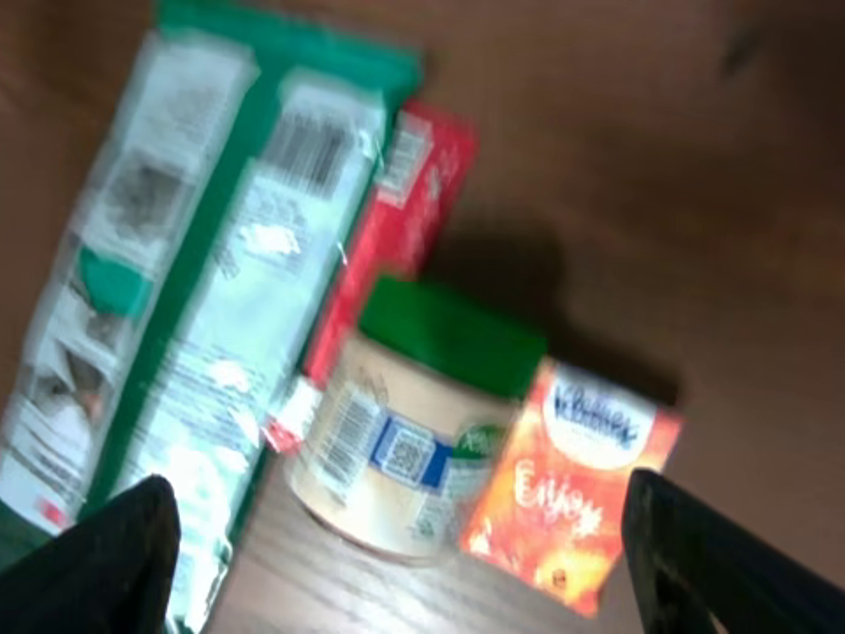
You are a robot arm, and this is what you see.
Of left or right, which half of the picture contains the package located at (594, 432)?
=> right
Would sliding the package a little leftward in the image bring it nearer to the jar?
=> yes
